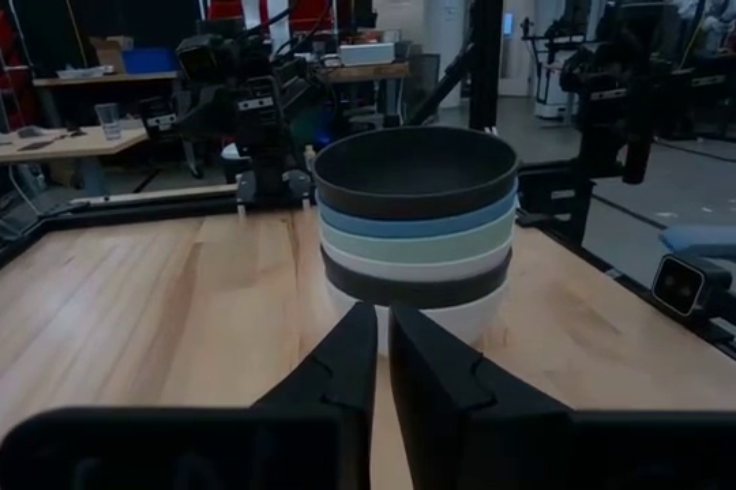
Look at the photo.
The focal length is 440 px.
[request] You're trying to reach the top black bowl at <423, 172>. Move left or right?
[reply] Right.
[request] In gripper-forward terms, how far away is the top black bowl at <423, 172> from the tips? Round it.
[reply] 29 cm.
